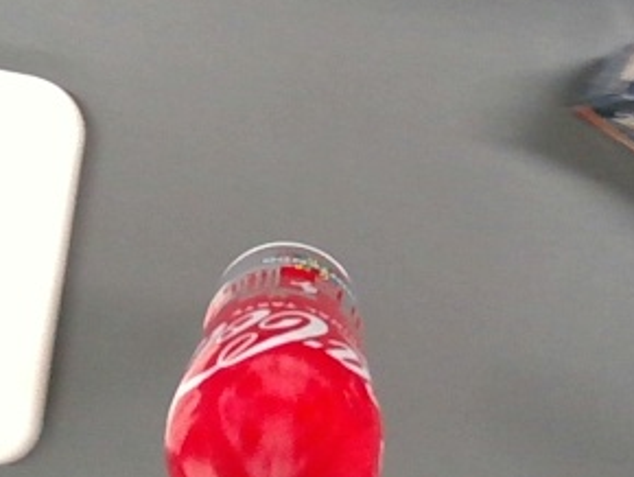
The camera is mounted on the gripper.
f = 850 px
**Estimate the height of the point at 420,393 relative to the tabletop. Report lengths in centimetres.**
0 cm

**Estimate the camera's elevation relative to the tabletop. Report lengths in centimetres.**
57 cm

